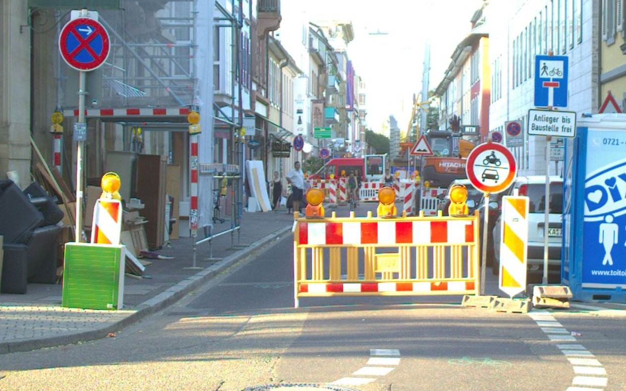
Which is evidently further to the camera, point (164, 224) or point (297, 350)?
point (164, 224)

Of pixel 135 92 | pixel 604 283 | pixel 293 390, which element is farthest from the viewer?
pixel 135 92

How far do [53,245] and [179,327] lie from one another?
3442 millimetres

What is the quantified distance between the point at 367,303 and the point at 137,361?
675 cm

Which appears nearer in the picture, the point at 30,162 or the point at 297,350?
the point at 297,350

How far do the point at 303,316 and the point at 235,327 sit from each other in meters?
1.63

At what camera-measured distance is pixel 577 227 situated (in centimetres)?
2146

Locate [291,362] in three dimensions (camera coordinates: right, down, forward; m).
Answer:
(-0.18, 1.37, 14.08)

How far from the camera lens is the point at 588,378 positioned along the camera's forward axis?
1335cm

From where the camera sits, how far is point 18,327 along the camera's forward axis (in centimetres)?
1644

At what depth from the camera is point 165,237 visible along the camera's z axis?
3142 cm

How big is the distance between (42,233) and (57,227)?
7.4 inches

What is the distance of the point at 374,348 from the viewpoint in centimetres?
1527

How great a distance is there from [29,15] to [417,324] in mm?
8587

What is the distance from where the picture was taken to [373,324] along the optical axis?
17949 millimetres

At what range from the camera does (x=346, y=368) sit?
535 inches

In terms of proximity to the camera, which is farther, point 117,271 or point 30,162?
point 30,162

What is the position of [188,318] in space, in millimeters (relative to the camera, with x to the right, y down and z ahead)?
(-1450, 1417, 19932)

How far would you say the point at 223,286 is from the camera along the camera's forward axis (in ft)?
82.1

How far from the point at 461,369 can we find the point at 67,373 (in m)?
3.11

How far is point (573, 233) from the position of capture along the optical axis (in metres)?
23.1

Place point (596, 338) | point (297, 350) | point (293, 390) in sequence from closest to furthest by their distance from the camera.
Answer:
1. point (293, 390)
2. point (297, 350)
3. point (596, 338)

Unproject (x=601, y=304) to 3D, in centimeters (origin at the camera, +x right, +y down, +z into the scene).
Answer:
(349, 131, 2060)
